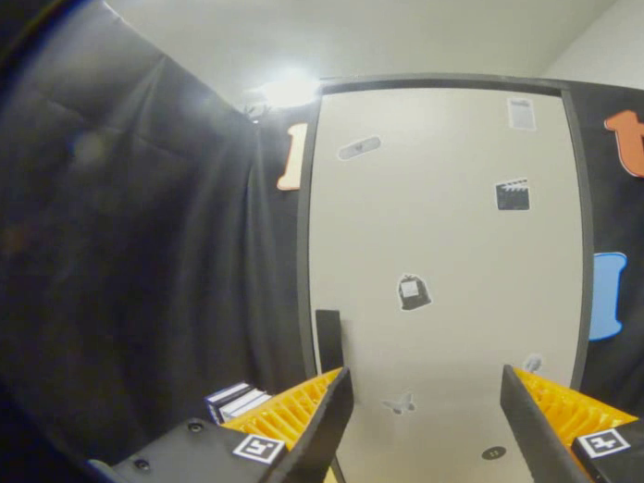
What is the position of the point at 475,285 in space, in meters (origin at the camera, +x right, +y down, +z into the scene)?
(0.172, 0.058, 0.310)

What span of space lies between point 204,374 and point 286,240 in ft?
2.084

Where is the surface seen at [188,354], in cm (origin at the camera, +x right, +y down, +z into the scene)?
(-49.8, 41.5, 90.8)

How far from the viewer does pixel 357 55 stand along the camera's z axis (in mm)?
1799

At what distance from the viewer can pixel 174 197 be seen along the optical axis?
92.1 centimetres

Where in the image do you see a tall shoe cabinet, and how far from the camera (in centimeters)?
[447,275], 32.2 centimeters

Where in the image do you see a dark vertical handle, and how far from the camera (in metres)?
(328, 339), 0.353 metres

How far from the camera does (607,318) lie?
1.668 feet

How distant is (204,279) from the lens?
1056mm

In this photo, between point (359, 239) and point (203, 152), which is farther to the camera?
point (203, 152)

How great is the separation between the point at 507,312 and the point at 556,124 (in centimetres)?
29.9

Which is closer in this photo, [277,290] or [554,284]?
[554,284]

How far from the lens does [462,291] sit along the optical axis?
0.315 m

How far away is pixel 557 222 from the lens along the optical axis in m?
0.278

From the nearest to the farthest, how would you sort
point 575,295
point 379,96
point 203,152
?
point 575,295 → point 379,96 → point 203,152

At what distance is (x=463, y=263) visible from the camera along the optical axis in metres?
0.316

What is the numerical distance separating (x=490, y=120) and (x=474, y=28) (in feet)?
6.098

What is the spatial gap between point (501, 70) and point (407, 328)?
241.5cm

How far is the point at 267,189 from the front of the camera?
1155mm
